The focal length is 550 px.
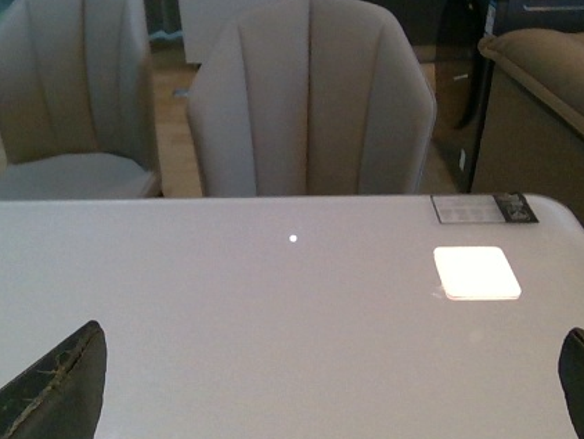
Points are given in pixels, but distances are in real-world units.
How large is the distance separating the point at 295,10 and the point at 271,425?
0.760 meters

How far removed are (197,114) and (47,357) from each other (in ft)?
3.019

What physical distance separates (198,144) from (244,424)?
1.983 feet

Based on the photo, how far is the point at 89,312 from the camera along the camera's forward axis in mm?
626

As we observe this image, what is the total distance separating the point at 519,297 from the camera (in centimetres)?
64.4

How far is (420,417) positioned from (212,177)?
62.9cm

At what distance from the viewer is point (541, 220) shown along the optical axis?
2.570 feet

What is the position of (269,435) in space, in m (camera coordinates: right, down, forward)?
(-0.020, 0.190, 0.482)

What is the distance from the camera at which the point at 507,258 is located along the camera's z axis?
2.316ft

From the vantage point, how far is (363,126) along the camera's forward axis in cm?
102.7

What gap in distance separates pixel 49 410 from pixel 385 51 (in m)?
0.988

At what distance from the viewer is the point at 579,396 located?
93 millimetres

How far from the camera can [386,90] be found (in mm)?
990

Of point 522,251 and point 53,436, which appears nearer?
point 53,436

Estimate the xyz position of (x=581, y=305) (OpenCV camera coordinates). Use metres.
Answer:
(0.331, 0.098, 0.629)

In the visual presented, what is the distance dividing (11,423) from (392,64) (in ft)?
3.221

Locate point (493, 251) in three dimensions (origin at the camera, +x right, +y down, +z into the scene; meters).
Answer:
(0.263, 0.042, 0.721)

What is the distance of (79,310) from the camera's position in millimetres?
628

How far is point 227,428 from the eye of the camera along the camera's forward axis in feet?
1.596
